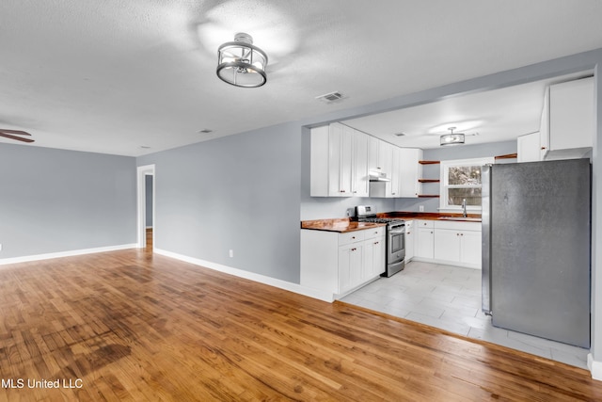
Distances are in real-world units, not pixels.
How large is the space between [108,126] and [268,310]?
3887 mm

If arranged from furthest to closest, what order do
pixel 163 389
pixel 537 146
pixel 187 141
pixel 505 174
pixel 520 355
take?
pixel 187 141, pixel 537 146, pixel 505 174, pixel 520 355, pixel 163 389

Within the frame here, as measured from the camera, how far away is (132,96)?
3.11 m

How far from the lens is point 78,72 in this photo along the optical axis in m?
2.50

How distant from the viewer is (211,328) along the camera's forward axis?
2869mm

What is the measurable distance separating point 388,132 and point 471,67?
238 cm

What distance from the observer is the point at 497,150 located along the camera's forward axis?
5.47m

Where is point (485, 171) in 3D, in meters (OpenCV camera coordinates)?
(2.10, -0.33, 3.07)

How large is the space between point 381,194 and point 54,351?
17.0ft

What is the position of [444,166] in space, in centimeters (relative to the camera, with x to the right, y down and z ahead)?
(328, -79, 618)

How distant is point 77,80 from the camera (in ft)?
8.82

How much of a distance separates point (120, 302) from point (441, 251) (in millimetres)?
5573

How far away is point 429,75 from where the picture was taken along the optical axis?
256cm

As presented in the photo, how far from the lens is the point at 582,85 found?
2.38m

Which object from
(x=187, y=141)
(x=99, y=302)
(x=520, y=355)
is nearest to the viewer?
(x=520, y=355)

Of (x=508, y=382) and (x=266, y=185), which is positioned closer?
(x=508, y=382)

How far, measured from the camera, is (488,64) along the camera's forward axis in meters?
2.34

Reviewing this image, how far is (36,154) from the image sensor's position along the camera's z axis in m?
5.94

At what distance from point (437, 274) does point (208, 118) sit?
15.2 feet

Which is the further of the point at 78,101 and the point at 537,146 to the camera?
the point at 537,146

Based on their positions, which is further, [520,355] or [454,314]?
[454,314]

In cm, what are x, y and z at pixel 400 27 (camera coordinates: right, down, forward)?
(68, -119, 185)

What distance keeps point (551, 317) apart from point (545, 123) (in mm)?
1936
